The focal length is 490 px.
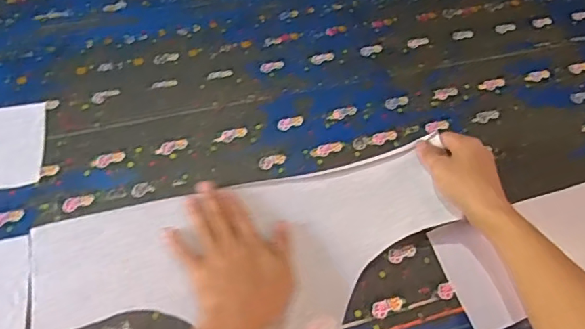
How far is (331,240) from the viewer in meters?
0.56

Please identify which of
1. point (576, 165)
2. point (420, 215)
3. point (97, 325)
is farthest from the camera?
point (576, 165)

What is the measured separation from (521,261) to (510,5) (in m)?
0.49

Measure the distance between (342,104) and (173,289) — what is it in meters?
0.31

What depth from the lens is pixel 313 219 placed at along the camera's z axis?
0.56 metres

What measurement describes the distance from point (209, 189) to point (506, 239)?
1.053 ft

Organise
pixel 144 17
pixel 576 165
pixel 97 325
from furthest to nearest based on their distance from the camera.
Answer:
pixel 144 17, pixel 576 165, pixel 97 325

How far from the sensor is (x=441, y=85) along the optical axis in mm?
684

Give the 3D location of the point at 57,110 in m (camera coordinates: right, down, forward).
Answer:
(-0.305, -0.071, 0.639)

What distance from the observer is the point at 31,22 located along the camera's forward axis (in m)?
0.72

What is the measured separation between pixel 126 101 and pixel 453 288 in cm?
46.1

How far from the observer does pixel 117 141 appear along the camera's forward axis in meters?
0.62

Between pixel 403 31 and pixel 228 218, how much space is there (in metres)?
0.40

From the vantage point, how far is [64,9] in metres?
0.73

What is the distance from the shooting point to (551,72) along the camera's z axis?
707mm

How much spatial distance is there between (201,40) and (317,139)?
0.24 metres

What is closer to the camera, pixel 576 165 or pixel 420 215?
pixel 420 215

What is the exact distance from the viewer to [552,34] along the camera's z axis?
2.458 feet

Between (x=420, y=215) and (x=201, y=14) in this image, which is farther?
(x=201, y=14)

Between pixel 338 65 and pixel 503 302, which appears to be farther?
pixel 338 65

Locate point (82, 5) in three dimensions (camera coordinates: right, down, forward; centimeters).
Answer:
(-32.4, -24.6, 74.1)

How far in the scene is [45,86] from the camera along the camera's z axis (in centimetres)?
65.8

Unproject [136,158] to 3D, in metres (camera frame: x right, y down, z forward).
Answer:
(-0.190, -0.008, 0.605)
